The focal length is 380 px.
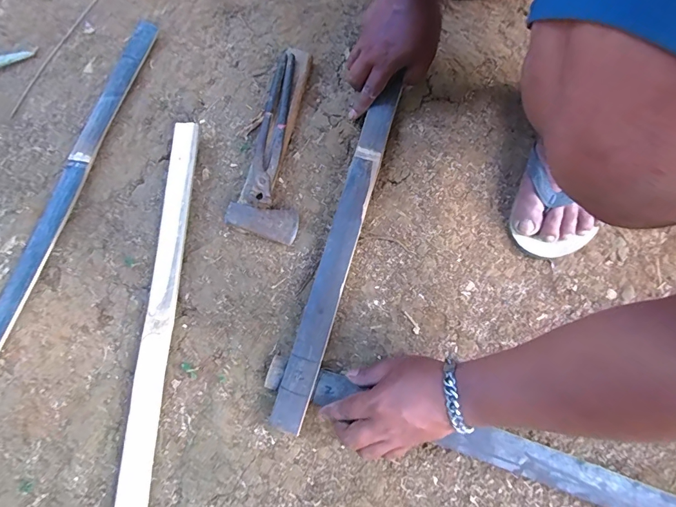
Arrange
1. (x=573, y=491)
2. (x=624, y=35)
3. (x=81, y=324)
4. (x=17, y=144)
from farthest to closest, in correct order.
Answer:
(x=17, y=144) → (x=81, y=324) → (x=573, y=491) → (x=624, y=35)

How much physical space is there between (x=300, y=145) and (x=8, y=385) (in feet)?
1.52

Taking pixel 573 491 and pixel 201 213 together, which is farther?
pixel 201 213

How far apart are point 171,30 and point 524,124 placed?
1.775 feet

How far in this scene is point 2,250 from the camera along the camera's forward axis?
491 millimetres

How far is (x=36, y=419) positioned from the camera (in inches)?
17.53

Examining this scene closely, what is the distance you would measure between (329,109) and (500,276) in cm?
32.5

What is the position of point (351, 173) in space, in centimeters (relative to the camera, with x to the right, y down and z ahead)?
(1.7, -10.1, 48.4)

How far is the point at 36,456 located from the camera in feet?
1.43

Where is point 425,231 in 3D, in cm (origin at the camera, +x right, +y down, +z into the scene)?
(11.2, -2.8, 49.0)

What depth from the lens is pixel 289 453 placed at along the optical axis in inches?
17.01

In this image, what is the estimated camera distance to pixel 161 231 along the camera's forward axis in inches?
18.87

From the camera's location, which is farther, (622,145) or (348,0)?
(348,0)

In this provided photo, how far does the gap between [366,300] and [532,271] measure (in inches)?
8.37

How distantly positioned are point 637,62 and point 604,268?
0.42 m

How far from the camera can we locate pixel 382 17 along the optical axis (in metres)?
0.45

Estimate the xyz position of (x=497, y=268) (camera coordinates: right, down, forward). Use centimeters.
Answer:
(20.1, 1.9, 47.9)

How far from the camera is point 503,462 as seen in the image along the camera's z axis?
409 mm

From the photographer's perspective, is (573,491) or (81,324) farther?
(81,324)

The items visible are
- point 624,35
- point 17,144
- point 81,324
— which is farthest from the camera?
point 17,144

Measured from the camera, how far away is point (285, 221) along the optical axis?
1.593 feet

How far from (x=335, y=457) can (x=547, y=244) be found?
0.36m

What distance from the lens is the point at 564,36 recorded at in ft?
0.59
